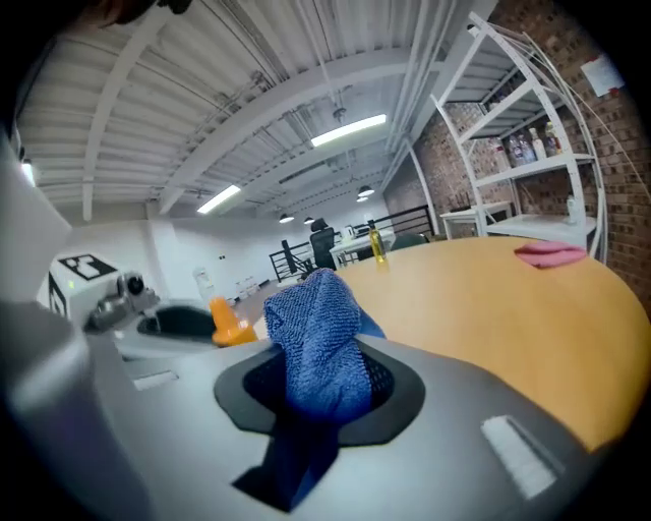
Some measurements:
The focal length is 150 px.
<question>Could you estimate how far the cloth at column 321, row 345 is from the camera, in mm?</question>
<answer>73mm or so.</answer>
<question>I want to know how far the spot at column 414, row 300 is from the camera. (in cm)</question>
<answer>32.4cm from the camera.</answer>
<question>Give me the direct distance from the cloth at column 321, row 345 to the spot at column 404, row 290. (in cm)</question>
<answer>That's roughly 38.6cm.</answer>
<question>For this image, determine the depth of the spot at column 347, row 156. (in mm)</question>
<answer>I'd say 3288mm.</answer>
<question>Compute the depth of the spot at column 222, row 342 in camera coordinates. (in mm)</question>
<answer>It's 87mm away.</answer>
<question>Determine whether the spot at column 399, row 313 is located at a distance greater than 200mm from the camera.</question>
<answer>Yes.</answer>
